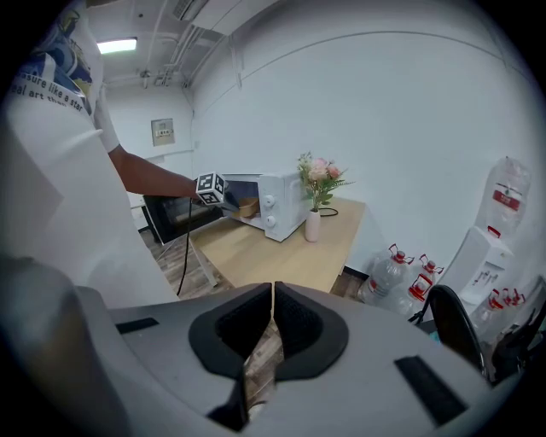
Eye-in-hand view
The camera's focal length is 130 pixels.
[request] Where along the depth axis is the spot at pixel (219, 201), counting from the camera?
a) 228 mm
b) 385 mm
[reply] b) 385 mm
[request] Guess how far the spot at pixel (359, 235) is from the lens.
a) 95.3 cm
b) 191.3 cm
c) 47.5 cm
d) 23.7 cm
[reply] a) 95.3 cm
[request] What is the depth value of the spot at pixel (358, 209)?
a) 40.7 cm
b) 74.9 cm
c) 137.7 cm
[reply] b) 74.9 cm
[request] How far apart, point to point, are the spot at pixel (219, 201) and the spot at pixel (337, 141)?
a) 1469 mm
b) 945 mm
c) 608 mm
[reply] b) 945 mm
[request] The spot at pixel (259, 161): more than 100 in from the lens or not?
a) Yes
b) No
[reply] b) No
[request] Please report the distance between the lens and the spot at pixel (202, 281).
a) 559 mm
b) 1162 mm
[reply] b) 1162 mm
